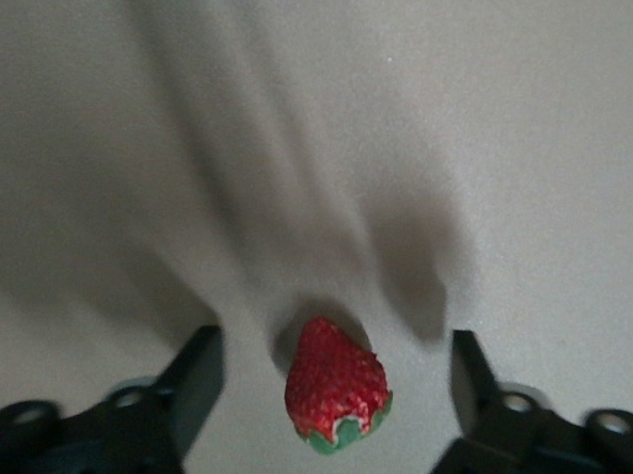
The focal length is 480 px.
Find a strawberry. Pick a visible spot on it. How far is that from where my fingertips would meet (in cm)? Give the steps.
Where the fingertips would meet: at (337, 364), depth ≈ 16.4 cm
Strawberry: at (336, 397), depth ≈ 13.0 cm
Ahead = object depth - fingertip depth = 13.0 - 16.4 = -3.4 cm
Right of the fingertips ≈ 0.2 cm
Down from the fingertips ≈ -0.4 cm
Distance = √(ahead² + right² + down²) = √((-3.4)² + 0.2² + (-0.4)²) = 3.4 cm
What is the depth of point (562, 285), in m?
0.16
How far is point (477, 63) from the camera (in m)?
0.14
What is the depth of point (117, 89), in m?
0.13
